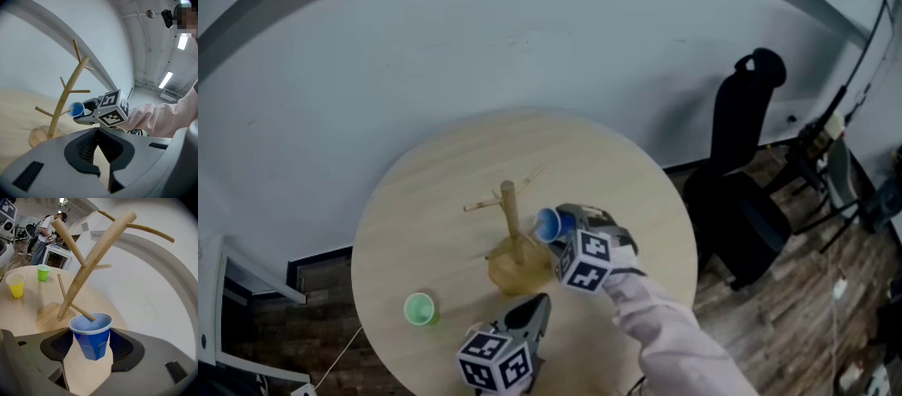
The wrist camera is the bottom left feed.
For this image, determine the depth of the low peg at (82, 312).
Around 12.1 cm.
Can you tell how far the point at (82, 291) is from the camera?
44.0 cm from the camera.
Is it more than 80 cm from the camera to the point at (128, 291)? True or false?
False.
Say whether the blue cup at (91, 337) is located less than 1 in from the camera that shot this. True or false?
False.
